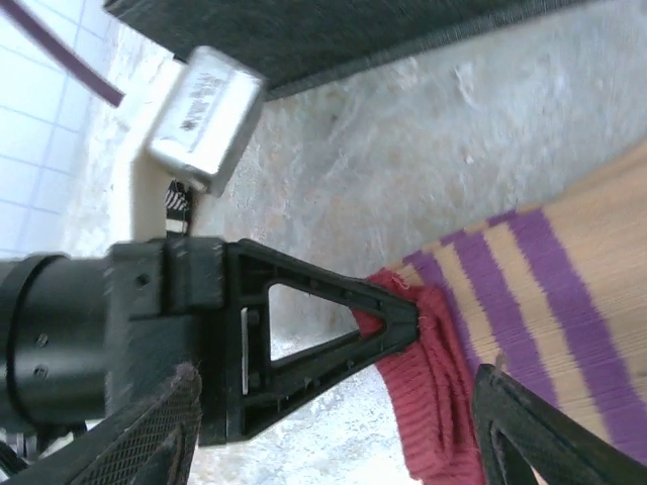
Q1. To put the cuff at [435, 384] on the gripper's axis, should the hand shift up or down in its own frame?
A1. down

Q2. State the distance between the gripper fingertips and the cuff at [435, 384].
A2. 7.4 cm

